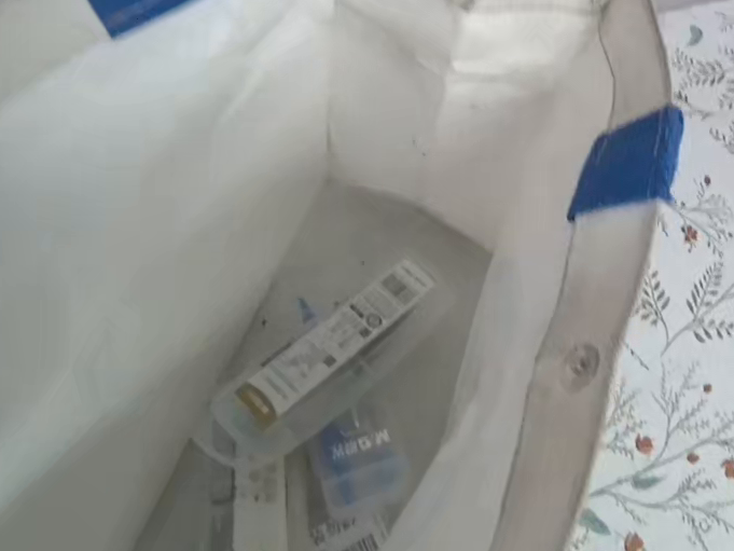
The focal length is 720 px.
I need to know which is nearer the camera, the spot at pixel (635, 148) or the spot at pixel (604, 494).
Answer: The spot at pixel (635, 148), it seems.
